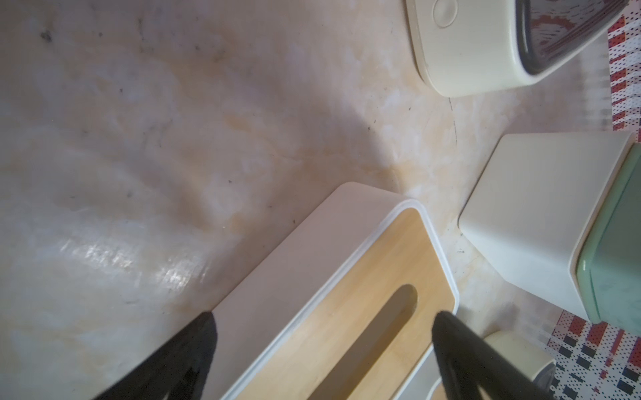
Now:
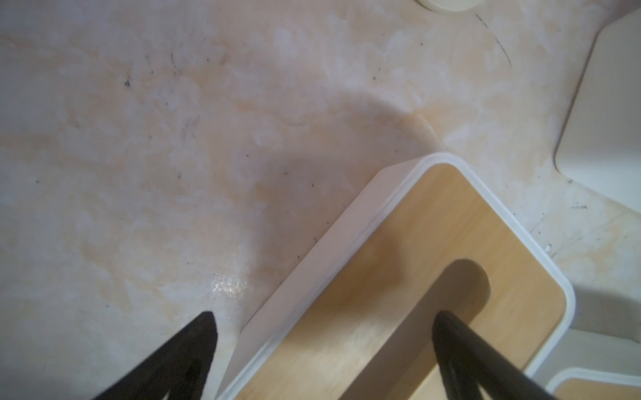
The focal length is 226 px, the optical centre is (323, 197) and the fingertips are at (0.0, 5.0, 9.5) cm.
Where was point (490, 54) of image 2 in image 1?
[447, 132]
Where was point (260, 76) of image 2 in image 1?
[262, 91]
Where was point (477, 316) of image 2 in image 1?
[406, 323]
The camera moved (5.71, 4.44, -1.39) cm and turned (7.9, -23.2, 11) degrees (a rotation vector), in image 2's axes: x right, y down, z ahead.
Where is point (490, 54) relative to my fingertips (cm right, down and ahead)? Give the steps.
Match in image 1: (447, 132)
Lens distortion: small
With the camera's turn undone = (447, 132) rotated by (-7.9, 23.2, -11) degrees = (579, 106)
Parallax in x = 579 − 490 = 89 px
Pixels from centre = 579 − 323 = 256 px
Depth = (focal length × move right − pixels from centre × move ahead) / parallax = (226 × 5.71 − 256 × (-1.39)) / 89 = (1290.46 − (-355.84)) / 89 = 1646.3 / 89 = 18.5 cm
Right of the camera ≈ 13.7 cm
Down from the camera ≈ -11.0 cm
Offset = (right, down, depth) − fingertips = (13.7, -11.0, 18.5) − (0.0, 5.0, 9.5) = (13.7, -16.0, 9.0) cm
Between the fingers? no
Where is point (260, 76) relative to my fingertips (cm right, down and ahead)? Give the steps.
Match in image 1: (262, 91)
Lens distortion: small
With the camera's turn undone = (262, 91) rotated by (-7.9, 23.2, -11) degrees = (341, 134)
Parallax in x = 341 − 260 = 81 px
Pixels from centre = 341 − 323 = 18 px
Depth = (focal length × move right − pixels from centre × move ahead) / parallax = (226 × 5.71 − 18 × (-1.39)) / 81 = (1290.46 − (-25.02)) / 81 = 1315.48 / 81 = 16.2 cm
Right of the camera ≈ -4.6 cm
Down from the camera ≈ -8.2 cm
Offset = (right, down, depth) − fingertips = (-4.6, -8.2, 16.2) − (0.0, 5.0, 9.5) = (-4.6, -13.2, 6.7) cm
Between the fingers? no
